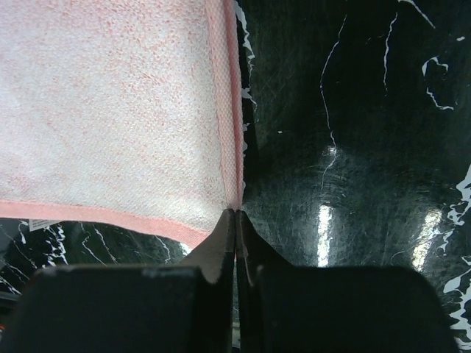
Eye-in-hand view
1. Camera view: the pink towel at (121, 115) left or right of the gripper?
Left, as far as I can tell.
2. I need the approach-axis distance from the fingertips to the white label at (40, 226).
Approx. 0.049 m.
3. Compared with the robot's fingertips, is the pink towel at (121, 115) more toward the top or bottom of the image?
The pink towel at (121, 115) is nearer the top of the image than the robot's fingertips.
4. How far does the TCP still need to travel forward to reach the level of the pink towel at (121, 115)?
The pink towel at (121, 115) is 0.036 m ahead.
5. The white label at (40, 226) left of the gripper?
Yes
